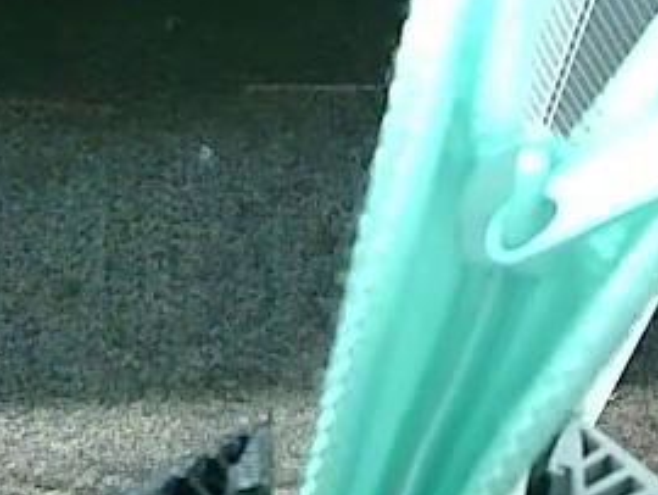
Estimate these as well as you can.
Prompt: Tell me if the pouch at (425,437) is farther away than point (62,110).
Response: no

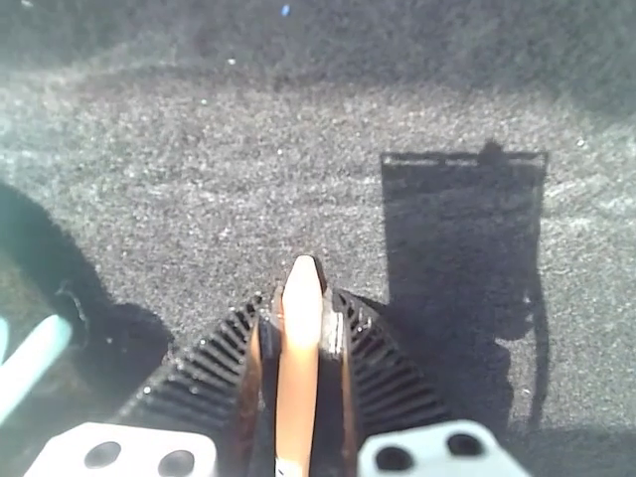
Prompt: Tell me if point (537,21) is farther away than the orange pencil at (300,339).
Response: no

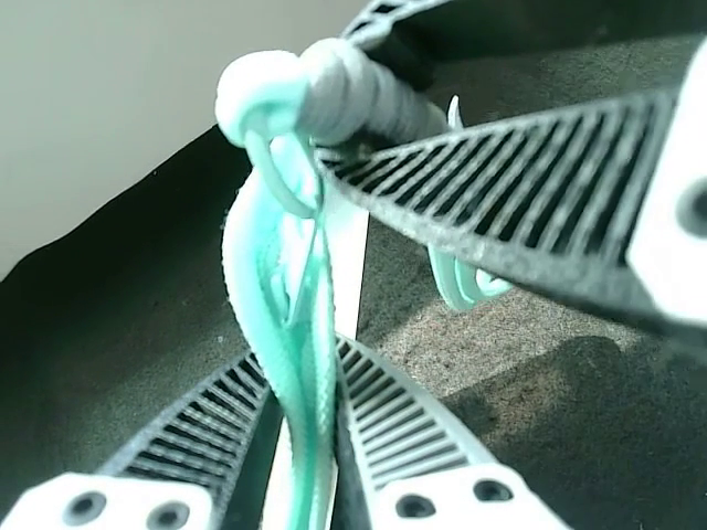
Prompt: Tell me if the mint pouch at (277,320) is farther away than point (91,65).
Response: no

